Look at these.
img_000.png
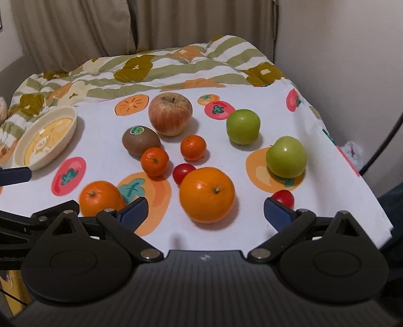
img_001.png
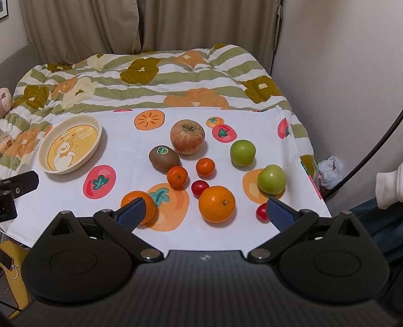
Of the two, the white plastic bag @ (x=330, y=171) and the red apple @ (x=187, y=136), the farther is the white plastic bag.
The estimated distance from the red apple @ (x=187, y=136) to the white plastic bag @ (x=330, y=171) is 70.1 cm.
